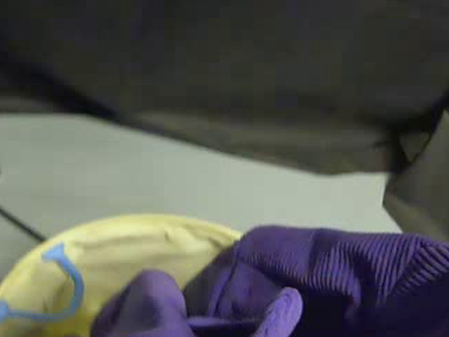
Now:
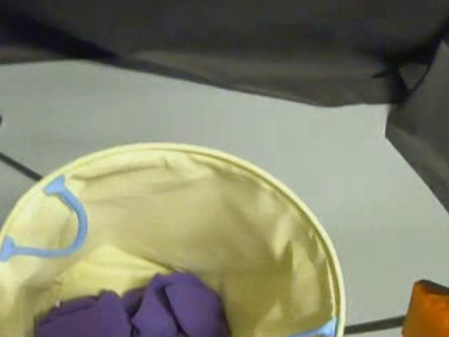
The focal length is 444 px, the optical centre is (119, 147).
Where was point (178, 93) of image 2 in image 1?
[178, 154]
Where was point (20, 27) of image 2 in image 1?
[25, 77]
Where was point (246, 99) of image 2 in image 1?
[246, 162]
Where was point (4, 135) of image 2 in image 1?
[1, 187]
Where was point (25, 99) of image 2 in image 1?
[25, 152]
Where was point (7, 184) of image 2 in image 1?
[1, 237]
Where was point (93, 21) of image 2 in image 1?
[100, 77]
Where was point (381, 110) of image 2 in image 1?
[379, 180]
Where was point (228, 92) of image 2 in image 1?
[228, 154]
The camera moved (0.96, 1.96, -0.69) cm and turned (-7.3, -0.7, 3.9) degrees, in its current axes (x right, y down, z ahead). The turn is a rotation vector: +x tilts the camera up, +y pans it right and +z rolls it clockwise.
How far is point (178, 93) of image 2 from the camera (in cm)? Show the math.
Same point in image 1: (178, 154)
Lens distortion: too large to triangulate
Depth by eye ≈ 105.9 cm
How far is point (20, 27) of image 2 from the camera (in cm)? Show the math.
Same point in image 1: (25, 77)
Lens distortion: too large to triangulate
Depth by eye ≈ 87.8 cm
